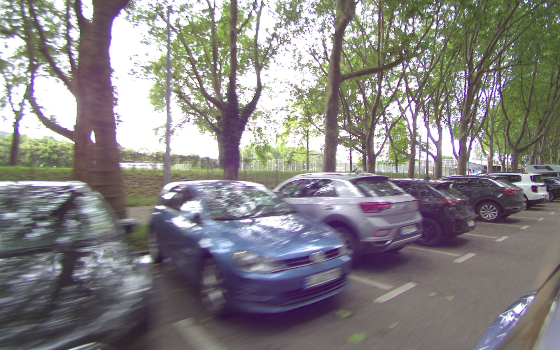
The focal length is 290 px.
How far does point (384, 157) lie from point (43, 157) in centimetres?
4869

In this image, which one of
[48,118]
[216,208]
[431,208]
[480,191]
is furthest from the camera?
[48,118]

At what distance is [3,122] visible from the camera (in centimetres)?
1833

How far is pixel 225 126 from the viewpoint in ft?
52.0

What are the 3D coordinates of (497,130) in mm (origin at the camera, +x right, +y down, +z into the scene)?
(39015, -6958, 51013)

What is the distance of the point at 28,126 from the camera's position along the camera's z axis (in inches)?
770

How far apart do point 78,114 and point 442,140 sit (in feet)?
119

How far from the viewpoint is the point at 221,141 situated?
1619 cm

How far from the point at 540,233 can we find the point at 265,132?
28.6 m

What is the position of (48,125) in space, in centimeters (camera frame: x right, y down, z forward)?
(-954, -184, 1212)

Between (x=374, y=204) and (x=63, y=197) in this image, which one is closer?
(x=63, y=197)

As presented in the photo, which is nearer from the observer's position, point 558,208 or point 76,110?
point 558,208

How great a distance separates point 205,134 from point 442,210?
33722 millimetres

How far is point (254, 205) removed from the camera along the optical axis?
480cm

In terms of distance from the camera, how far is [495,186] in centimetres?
954

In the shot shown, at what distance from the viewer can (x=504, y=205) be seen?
9347 mm

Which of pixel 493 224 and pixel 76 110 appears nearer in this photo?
pixel 493 224

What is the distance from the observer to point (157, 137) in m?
32.2

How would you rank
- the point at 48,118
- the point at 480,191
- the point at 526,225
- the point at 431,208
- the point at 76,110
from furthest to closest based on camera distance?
the point at 76,110, the point at 48,118, the point at 480,191, the point at 526,225, the point at 431,208

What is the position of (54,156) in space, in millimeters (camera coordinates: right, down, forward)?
(-9271, -604, 12106)

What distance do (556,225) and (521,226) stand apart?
1.17m

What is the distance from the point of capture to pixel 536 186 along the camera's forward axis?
12.7 metres

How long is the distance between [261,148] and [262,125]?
2867 mm
